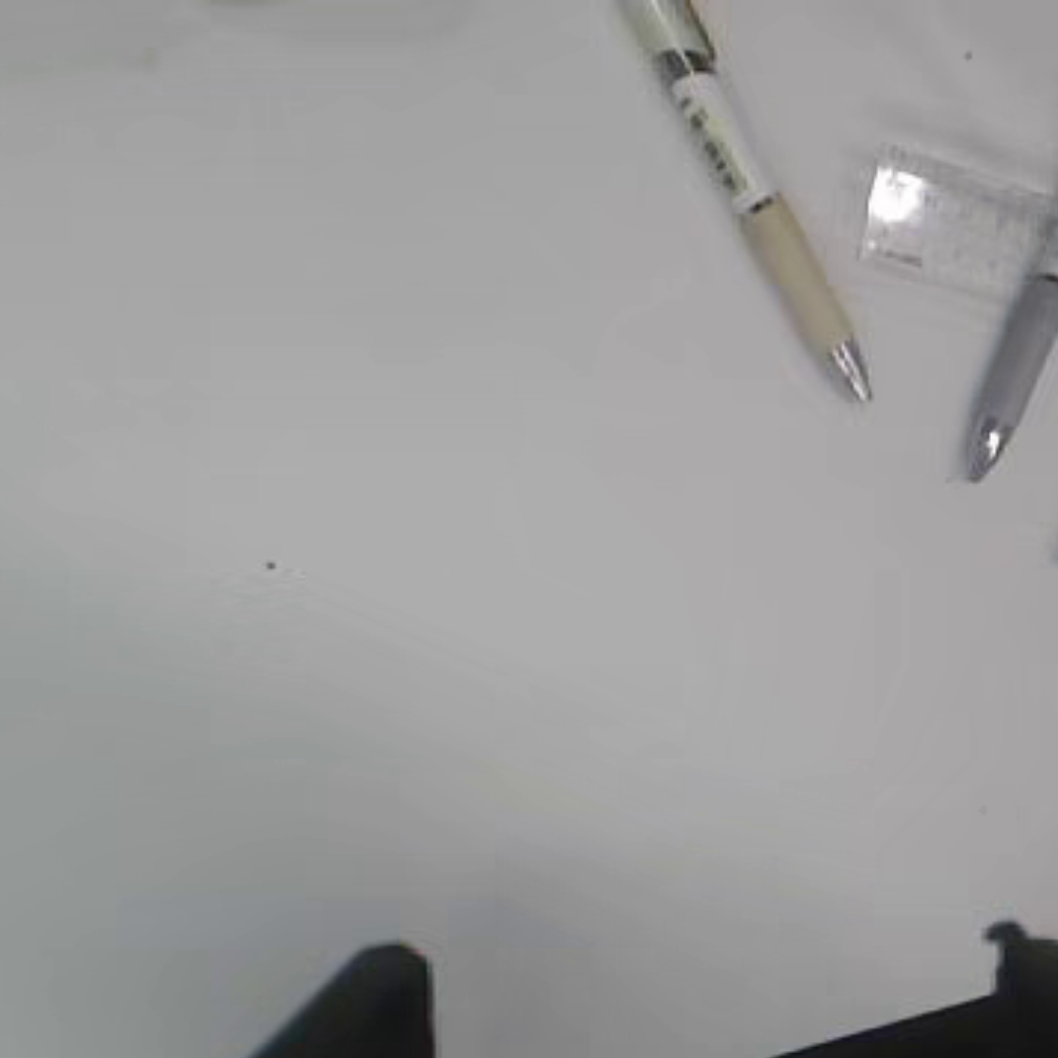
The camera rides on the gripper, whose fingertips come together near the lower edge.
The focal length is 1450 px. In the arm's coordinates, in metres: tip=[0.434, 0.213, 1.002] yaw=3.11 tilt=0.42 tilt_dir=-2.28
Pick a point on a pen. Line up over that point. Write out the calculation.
Pen: at (733, 161)
Spot straight below the gripper: (433, 752)
Offset right in the image ≈ 0.070 m
Offset up in the image ≈ 0.142 m
Image right, in the arm's axes = (cos(yaw), sin(yaw)) = (cos(3.11), sin(3.11)) = (-1.000, 0.032)
Image up, in the arm's axes = (-sin(yaw), cos(yaw)) = (-0.032, -1.000)
Move = offset right × image right + offset up × image up = 0.070 × (-1.000, 0.032) + 0.142 × (-0.032, -1.000) = (-0.075, -0.140) m
Goal = tip + move = (0.434, 0.213) + (-0.075, -0.140) = (0.359, 0.073) m
Length of the move = √((-0.075)² + (-0.140)²) = 0.159 m
Lined up before moving (within 0.02 m)? 0.159 ≥ 0.02, so no
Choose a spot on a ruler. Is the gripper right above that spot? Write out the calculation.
Ruler: at (943, 223)
Spot straight below the gripper: (433, 752)
Offset right in the image ≈ 0.129 m
Offset up in the image ≈ 0.134 m
Image right, in the arm's axes = (cos(yaw), sin(yaw)) = (cos(3.11), sin(3.11)) = (-1.000, 0.032)
Image up, in the arm's axes = (-sin(yaw), cos(yaw)) = (-0.032, -1.000)
Move = offset right × image right + offset up × image up = 0.129 × (-1.000, 0.032) + 0.134 × (-0.032, -1.000) = (-0.133, -0.130) m
Goal = tip + move = (0.434, 0.213) + (-0.133, -0.130) = (0.301, 0.083) m
Length of the move = √((-0.133)² + (-0.130)²) = 0.186 m
Lined up (within 0.02 m)? 0.186 ≥ 0.02, so no
